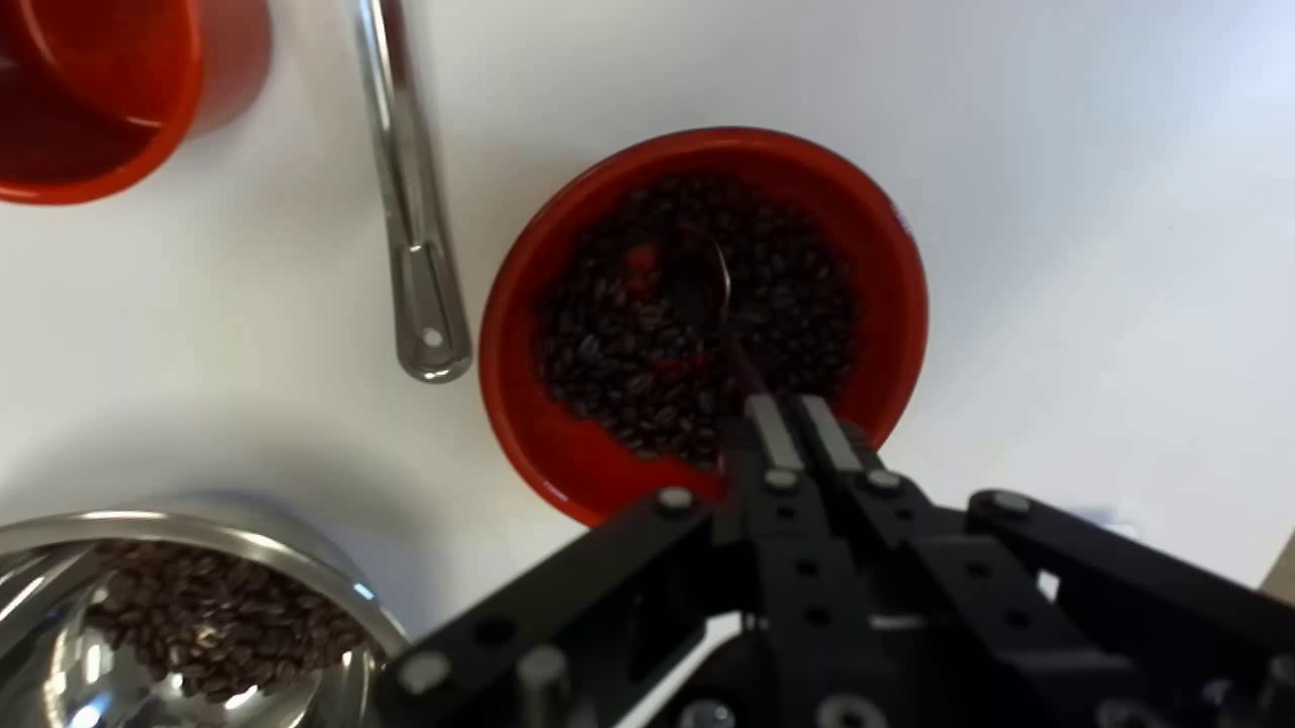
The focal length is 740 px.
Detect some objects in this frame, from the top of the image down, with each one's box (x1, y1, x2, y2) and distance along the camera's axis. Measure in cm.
1. red cup: [0, 0, 271, 204], 25.1 cm
2. metal utensil handle: [358, 0, 471, 383], 30.1 cm
3. stainless steel bowl: [0, 496, 408, 728], 30.7 cm
4. coffee bean: [106, 570, 139, 594], 32.2 cm

